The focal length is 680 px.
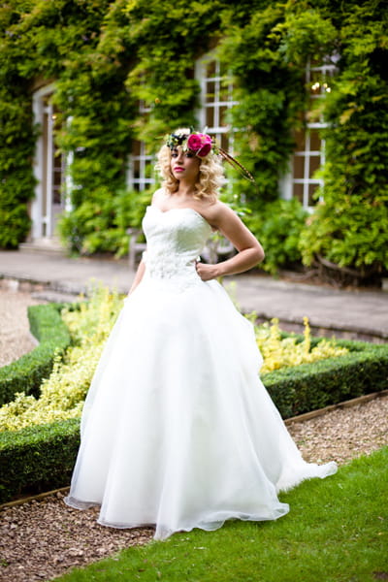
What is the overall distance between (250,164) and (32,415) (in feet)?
23.1

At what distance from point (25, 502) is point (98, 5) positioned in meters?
11.1

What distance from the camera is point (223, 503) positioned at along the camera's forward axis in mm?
2879

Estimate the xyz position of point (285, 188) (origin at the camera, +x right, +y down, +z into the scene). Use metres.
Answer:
(1.42, -1.58, 10.48)

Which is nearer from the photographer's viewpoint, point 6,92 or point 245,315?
point 245,315

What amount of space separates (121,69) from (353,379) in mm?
9364

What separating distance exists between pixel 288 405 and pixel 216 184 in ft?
6.10

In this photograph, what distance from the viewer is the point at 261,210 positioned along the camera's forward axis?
409 inches

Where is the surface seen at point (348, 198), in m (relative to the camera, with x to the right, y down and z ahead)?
(2.07, -1.24, 9.09)

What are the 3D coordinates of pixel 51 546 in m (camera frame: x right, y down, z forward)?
(-0.58, 1.05, 2.79)

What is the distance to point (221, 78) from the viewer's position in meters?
10.5

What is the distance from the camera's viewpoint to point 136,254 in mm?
11516

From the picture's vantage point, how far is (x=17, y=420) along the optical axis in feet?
12.7

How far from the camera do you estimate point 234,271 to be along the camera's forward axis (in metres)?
3.14

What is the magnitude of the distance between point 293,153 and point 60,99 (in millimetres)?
5185

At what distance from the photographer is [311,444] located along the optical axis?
404cm

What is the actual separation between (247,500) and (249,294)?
19.4 feet

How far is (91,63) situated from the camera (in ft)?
40.4

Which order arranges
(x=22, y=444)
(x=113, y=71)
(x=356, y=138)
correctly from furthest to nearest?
(x=113, y=71) → (x=356, y=138) → (x=22, y=444)

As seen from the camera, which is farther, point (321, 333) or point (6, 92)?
point (6, 92)

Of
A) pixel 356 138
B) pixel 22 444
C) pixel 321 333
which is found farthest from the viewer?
pixel 356 138

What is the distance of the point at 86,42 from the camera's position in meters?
12.9

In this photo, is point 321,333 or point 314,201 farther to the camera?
point 314,201
